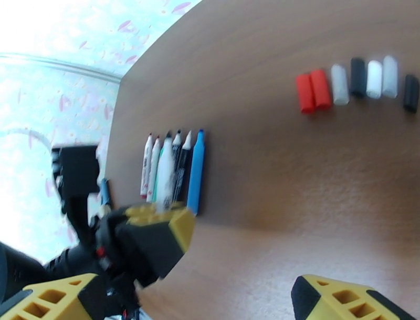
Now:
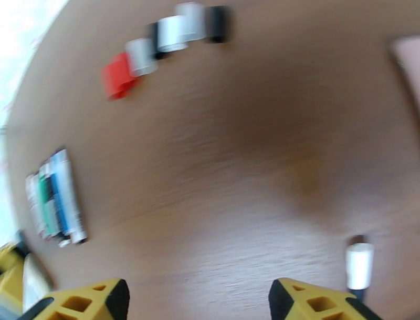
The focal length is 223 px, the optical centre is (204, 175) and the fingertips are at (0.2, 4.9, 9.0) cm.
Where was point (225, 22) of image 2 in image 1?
[417, 94]
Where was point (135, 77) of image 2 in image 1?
[334, 104]
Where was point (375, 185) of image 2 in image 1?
out of view
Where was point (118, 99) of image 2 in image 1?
[305, 114]
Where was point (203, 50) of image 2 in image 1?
[391, 109]
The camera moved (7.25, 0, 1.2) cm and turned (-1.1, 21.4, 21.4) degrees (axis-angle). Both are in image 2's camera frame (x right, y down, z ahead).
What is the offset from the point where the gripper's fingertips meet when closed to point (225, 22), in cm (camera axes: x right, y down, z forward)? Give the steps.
Same point in image 1: (417, 94)
Lens distortion: too large to triangulate
Depth by eye ≈ 14.1 cm
Right of the camera ≈ 1.7 cm
Down from the camera ≈ -12.0 cm
From the fingertips = (right, down, depth) - fingertips = (1.7, -12.0, 14.1) - (0.2, 4.9, 9.0) = (1.5, -16.9, 5.1) cm
Would the fingertips close on that exact spot? no
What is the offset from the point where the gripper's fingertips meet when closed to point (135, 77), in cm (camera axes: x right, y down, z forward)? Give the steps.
Same point in image 1: (334, 104)
Lens distortion: too large to triangulate
Depth by eye ≈ 18.4 cm
Right of the camera ≈ -6.4 cm
Down from the camera ≈ -9.1 cm
From the fingertips = (right, down, depth) - fingertips = (-6.4, -9.1, 18.4) - (0.2, 4.9, 9.0) = (-6.6, -14.0, 9.4) cm
Would the fingertips close on that exact spot? no
